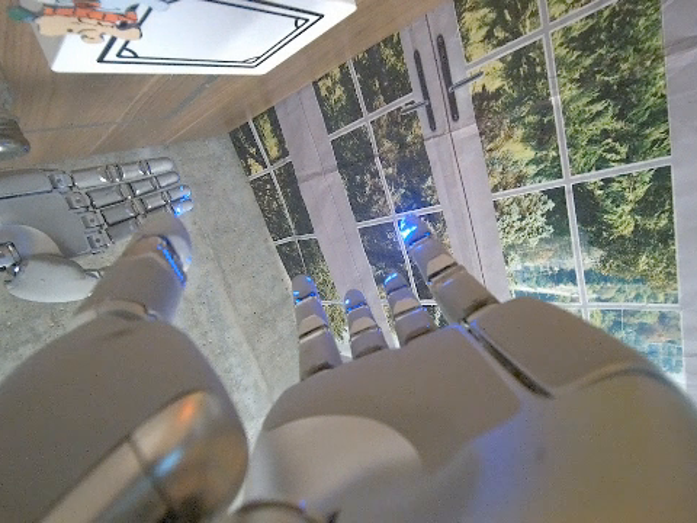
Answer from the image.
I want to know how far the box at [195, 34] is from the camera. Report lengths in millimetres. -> About 200 mm.
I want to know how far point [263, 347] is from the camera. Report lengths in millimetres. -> 1038 mm, roughly.
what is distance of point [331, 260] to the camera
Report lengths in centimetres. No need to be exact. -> Estimated at 91 cm.
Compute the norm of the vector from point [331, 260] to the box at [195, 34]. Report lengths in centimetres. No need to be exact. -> My estimate is 72 cm.
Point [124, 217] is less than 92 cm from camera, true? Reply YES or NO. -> YES
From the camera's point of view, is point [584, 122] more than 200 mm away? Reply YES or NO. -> YES
